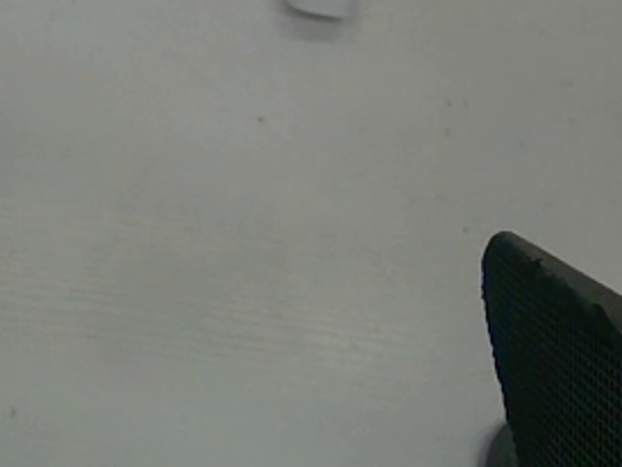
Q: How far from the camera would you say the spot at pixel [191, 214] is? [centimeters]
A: about 37.7 centimeters
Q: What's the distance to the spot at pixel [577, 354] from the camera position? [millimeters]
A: about 112 millimeters
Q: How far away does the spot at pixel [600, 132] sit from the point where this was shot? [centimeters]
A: about 41.7 centimeters
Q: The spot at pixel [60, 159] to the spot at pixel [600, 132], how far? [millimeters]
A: about 246 millimeters
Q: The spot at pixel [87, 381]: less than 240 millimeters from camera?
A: no
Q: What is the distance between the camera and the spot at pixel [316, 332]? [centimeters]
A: about 37.5 centimeters
